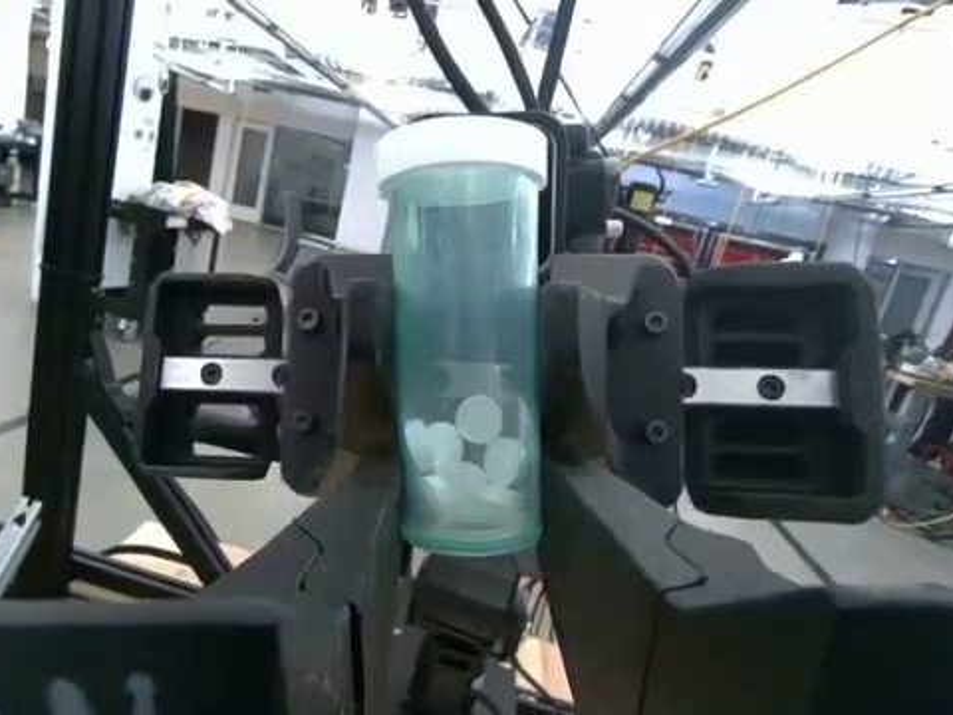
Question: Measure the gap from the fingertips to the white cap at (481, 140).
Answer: ~2.1 inches.

